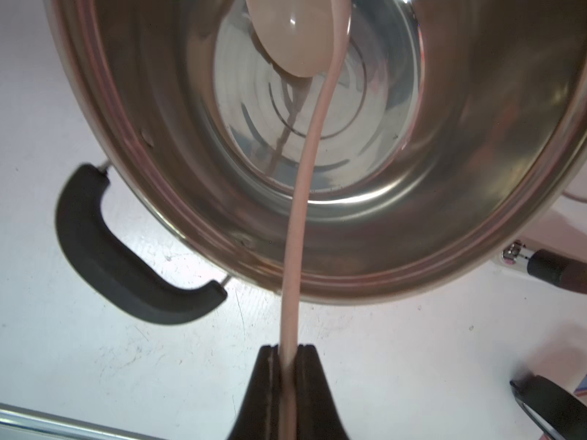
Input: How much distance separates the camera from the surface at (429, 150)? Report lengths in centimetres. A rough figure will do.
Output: 21 cm
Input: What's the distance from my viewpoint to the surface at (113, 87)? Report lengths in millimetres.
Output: 119 mm
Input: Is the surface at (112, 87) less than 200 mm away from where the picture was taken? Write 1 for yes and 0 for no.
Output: 1
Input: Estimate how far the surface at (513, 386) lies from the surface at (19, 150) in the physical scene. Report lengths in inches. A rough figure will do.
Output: 23 in
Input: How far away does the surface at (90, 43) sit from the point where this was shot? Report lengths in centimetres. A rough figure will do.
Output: 11 cm
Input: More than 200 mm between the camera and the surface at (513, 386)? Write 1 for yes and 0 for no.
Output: 1
